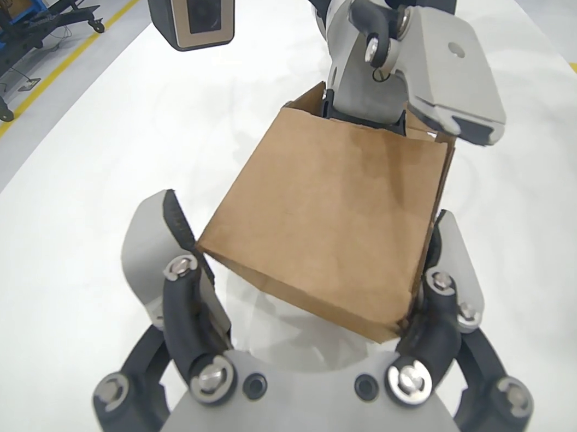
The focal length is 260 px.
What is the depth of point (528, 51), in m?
0.329
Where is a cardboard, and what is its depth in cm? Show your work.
Position in the image: (325, 219)
Endpoints: (246, 163), (427, 243)
Apparent size = √((427 − 246)² + (243 − 163)²) = 198 px
Physical size ≈ 7.8 cm
Distance = focal length × physical size ÷ apparent size = 260 × 7.8 ÷ 198 = 10.2 cm
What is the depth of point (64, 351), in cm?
14.6
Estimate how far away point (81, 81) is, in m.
1.479
